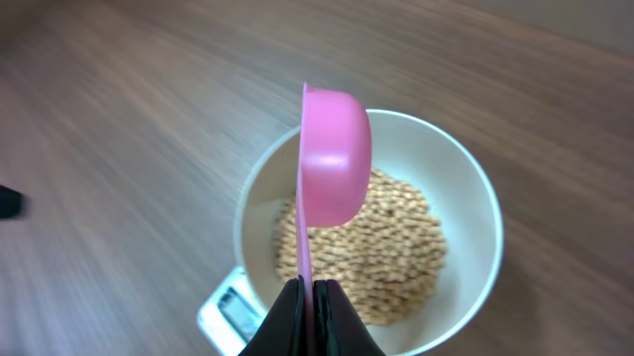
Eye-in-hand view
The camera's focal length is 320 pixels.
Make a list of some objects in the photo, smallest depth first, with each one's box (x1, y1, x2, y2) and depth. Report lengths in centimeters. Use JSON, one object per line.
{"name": "brown grain", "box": [273, 168, 447, 325], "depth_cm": 23.4}
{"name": "white bowl", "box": [234, 110, 503, 355], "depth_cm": 24.5}
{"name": "white digital kitchen scale", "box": [197, 266, 266, 356], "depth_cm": 27.7}

